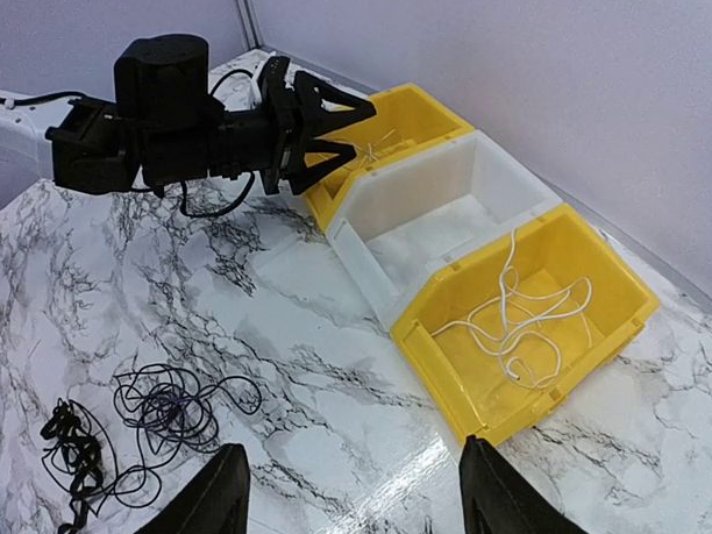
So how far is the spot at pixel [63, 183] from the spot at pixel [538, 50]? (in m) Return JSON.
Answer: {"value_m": 0.473}
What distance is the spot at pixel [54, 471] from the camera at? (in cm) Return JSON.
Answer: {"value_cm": 28.1}
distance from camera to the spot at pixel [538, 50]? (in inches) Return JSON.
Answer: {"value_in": 13.6}
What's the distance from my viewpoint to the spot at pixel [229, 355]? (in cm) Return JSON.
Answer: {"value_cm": 34.6}
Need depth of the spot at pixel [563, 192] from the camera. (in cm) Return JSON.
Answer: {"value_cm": 43.6}
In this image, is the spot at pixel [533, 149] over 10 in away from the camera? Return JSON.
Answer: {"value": true}
